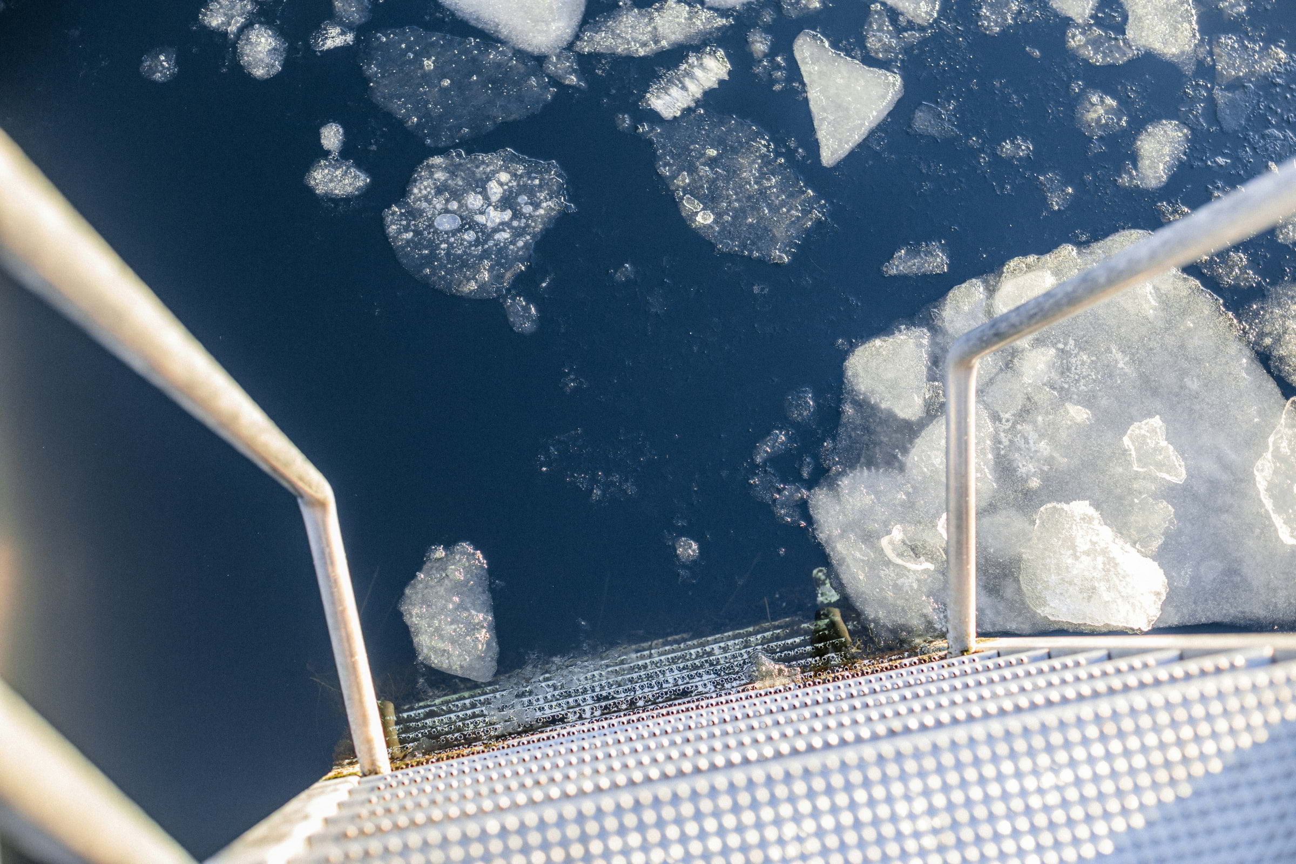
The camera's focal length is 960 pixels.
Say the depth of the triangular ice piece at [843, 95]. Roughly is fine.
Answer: 204 cm
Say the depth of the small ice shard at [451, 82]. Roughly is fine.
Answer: 201 cm
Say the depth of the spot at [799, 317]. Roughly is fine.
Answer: 192 cm
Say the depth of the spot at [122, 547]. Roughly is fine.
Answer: 177 cm
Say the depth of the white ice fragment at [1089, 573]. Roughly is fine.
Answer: 182 cm
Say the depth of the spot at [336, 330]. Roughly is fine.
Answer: 188 cm
